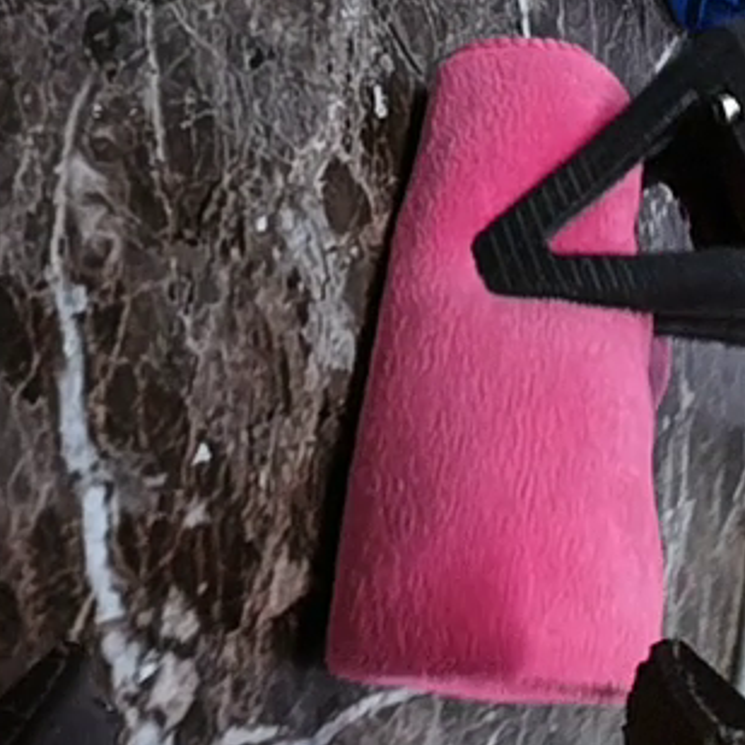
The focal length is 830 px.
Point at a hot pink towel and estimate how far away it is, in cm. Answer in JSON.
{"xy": [497, 577], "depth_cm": 14.0}
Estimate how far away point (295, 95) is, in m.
0.176
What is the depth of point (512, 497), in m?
0.146
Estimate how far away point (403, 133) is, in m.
0.204
